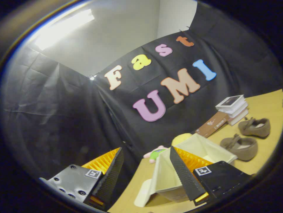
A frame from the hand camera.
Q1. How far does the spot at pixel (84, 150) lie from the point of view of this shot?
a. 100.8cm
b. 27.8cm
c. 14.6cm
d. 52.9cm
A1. d.

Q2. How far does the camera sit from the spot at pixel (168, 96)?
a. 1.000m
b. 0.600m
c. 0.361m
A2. a.

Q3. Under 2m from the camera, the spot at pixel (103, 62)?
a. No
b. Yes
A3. b.

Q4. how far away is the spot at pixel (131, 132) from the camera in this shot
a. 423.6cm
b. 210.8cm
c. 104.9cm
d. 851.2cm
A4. c.

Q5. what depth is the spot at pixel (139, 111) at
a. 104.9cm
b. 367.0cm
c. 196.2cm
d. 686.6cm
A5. a.

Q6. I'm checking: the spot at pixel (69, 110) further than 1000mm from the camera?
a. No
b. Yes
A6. a.

